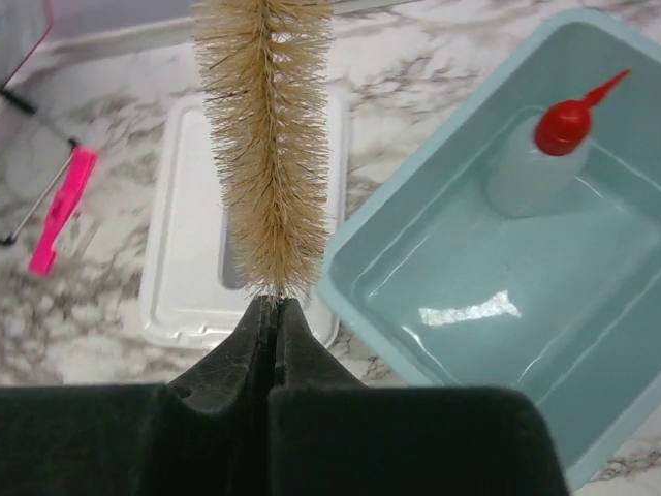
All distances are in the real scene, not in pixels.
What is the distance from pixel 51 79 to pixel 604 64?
622mm

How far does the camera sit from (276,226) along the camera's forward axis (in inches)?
5.21

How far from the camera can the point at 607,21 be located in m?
0.336

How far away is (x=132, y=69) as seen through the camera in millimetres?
554

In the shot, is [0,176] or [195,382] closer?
[195,382]

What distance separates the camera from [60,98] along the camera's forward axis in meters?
0.557

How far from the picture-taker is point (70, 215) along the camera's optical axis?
1.662 ft

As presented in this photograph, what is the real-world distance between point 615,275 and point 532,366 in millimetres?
112

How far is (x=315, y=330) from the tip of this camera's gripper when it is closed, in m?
0.294

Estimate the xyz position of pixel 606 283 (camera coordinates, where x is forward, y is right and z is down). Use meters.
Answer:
(0.425, 0.250, 0.033)

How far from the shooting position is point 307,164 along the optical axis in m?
0.124

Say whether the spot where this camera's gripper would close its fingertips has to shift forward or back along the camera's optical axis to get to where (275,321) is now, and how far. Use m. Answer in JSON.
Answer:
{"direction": "back", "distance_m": 0.030}

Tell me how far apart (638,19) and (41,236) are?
704 millimetres

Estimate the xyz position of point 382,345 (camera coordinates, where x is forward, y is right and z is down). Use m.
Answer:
(0.299, 0.034, 0.064)

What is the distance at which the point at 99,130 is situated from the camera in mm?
537

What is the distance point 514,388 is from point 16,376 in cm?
52.3

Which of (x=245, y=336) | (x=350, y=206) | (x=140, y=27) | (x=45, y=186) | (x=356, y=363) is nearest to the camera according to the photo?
(x=245, y=336)

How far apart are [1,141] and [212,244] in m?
0.345

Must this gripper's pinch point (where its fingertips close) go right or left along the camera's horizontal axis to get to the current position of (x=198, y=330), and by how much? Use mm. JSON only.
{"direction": "left", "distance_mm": 119}

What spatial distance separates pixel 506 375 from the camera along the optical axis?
16.50 inches

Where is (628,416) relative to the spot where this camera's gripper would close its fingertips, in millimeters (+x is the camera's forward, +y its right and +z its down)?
(127, 192, 80)

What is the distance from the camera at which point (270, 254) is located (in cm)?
13.7

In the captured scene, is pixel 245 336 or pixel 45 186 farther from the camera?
pixel 45 186

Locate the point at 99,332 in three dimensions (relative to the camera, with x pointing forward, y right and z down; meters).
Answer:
(0.475, -0.255, 0.093)

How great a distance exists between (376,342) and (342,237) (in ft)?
0.250

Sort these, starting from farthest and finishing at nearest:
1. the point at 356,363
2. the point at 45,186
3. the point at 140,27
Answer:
the point at 140,27 > the point at 45,186 > the point at 356,363

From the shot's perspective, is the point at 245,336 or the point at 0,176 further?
the point at 0,176
